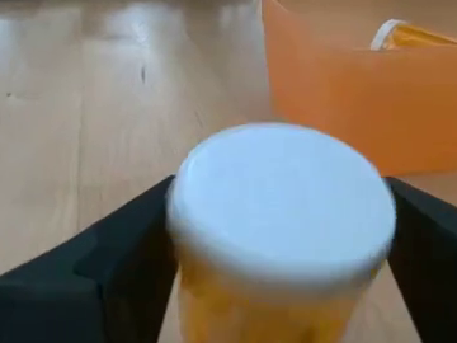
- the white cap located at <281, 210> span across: 4.2 centimeters
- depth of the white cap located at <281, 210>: 7.5 centimeters
